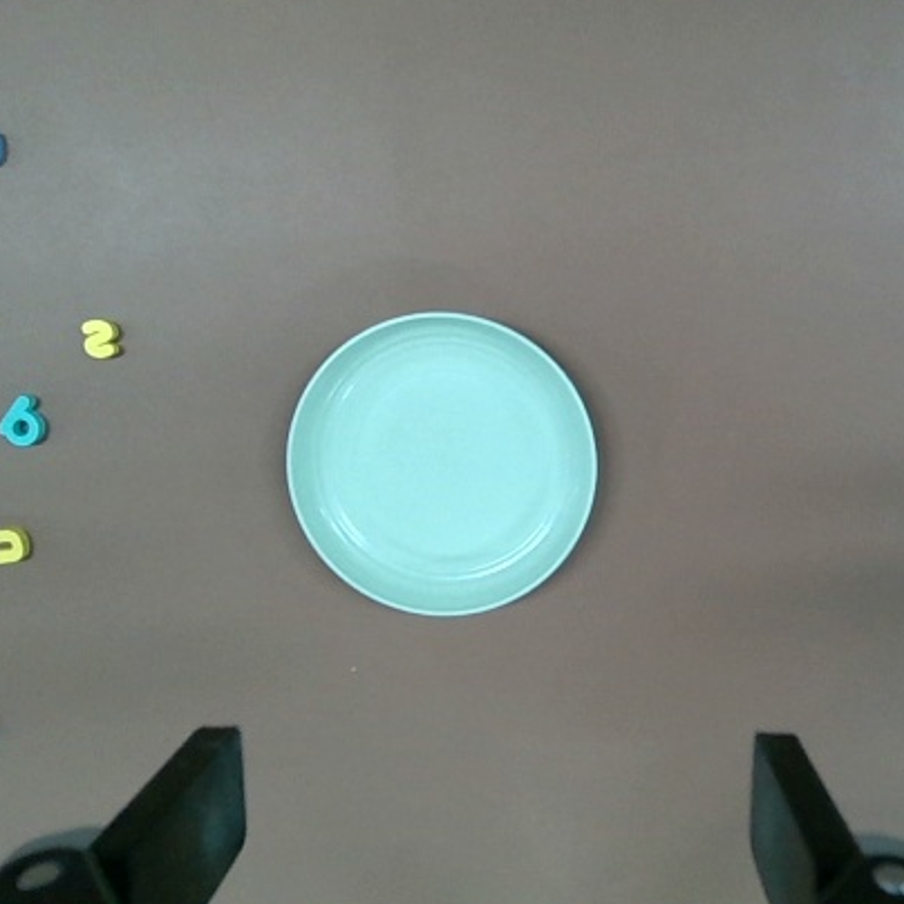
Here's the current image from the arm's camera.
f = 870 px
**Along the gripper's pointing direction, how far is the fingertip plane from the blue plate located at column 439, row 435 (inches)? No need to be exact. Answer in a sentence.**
The forward offset of the blue plate located at column 439, row 435 from the gripper's fingertips along the gripper's axis is 16 in.

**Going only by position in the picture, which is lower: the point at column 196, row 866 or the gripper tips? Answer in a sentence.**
In the picture, the point at column 196, row 866 appears lower than the gripper tips.

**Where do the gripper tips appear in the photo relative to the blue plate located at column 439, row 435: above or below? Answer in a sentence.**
In the photo, the gripper tips are below the blue plate located at column 439, row 435.

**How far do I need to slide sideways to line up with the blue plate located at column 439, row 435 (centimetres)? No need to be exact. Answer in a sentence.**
The off-center distance of the blue plate located at column 439, row 435 from the gripper centerline is 7 cm to the left.

